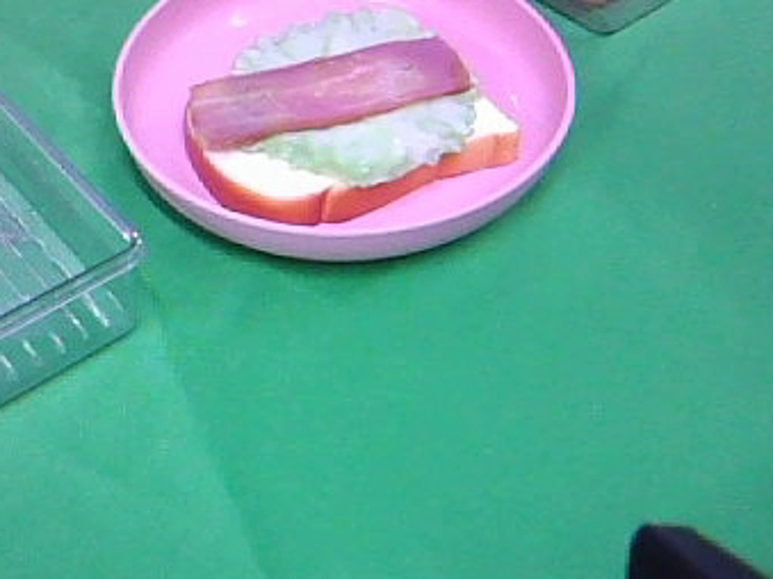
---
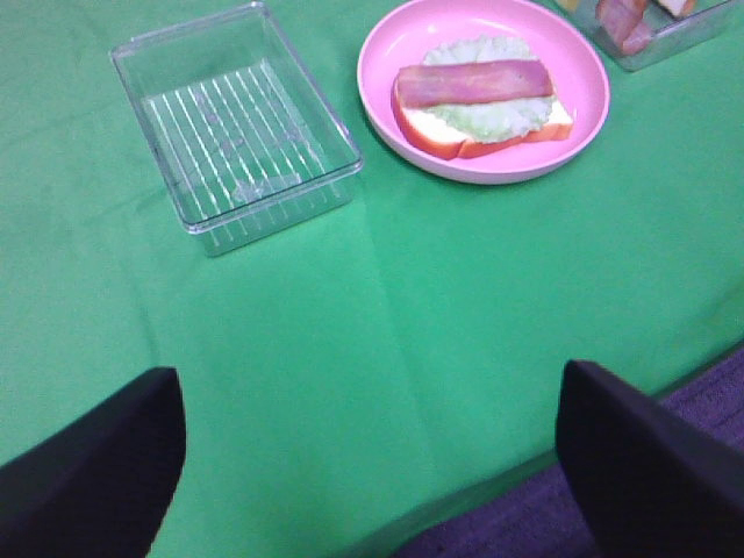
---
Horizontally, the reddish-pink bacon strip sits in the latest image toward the right.
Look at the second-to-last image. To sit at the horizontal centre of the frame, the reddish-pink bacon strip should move right.
